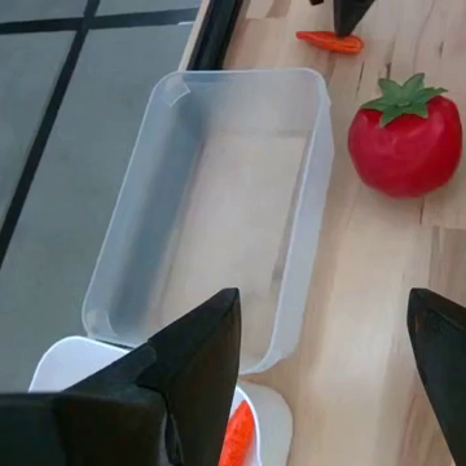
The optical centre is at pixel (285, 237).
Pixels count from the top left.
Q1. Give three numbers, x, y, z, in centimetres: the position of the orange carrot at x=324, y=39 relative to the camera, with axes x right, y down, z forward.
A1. (3.0, -15.9, 33.5)

